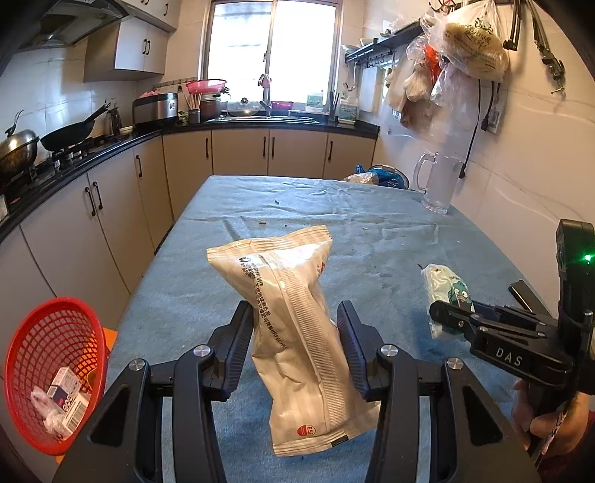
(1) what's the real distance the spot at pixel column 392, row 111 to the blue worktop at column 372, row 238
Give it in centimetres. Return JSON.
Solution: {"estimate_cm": 105}
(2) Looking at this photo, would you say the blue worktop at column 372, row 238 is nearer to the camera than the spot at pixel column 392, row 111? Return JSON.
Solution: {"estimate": true}
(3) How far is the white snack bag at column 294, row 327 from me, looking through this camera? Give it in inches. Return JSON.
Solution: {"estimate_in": 4}
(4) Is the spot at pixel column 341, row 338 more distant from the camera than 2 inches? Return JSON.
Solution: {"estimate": true}
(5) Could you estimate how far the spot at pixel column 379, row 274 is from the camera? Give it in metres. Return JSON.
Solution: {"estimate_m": 0.29}
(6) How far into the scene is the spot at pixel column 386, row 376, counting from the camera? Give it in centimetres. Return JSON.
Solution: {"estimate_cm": 7}
